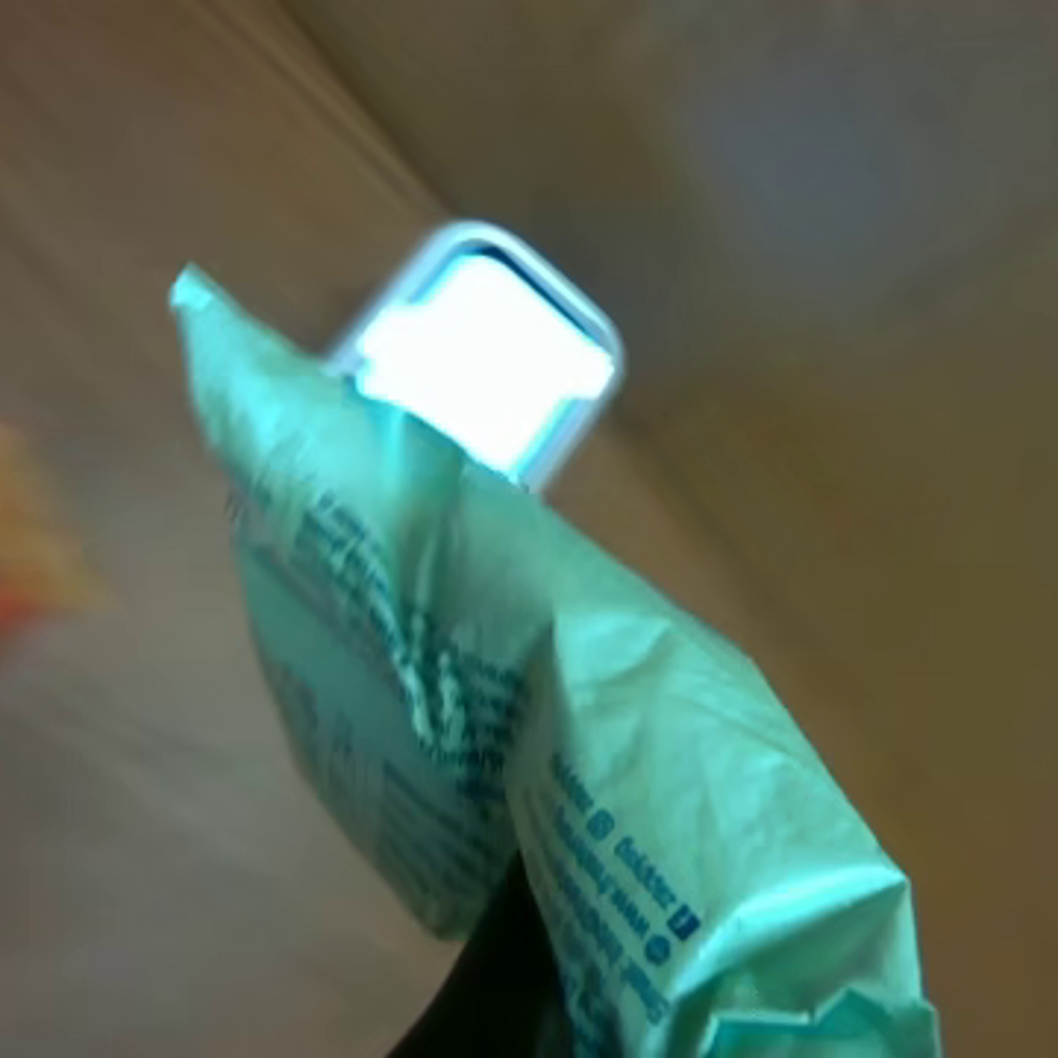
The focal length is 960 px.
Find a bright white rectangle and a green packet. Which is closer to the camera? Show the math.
Bright white rectangle: at (477, 336), depth ≈ 36.8 cm
Green packet: at (559, 768), depth ≈ 7.1 cm
Compare the depths: 7.1 < 36.8
Closer to the camera: green packet
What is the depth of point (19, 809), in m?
0.313
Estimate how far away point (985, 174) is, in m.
0.336
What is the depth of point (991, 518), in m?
0.435
